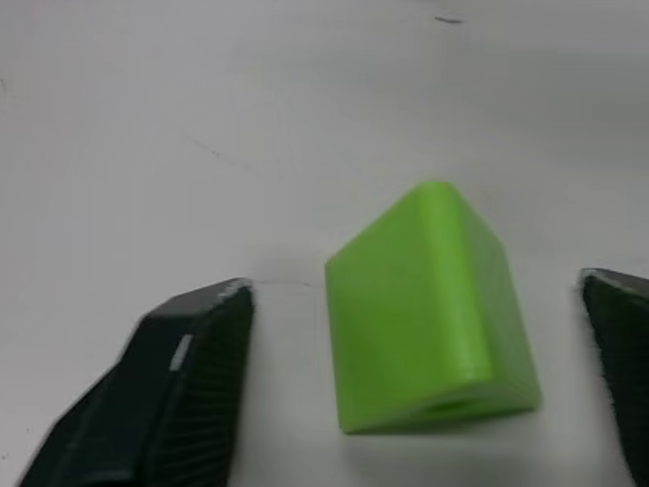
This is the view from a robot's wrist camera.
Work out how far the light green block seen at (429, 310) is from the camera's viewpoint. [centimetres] Its depth is about 7.4 centimetres.
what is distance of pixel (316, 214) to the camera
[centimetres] The depth is 11.0 centimetres.
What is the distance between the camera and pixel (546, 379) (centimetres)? I'd estimate 9.3 centimetres.
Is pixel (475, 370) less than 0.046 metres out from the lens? no
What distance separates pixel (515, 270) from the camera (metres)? It's about 0.103 metres away.
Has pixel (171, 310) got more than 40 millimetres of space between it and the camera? yes
